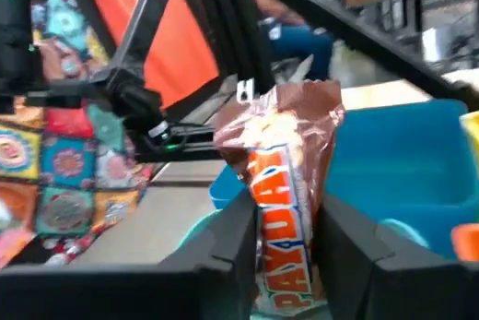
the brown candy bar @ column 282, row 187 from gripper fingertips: 2.7cm.
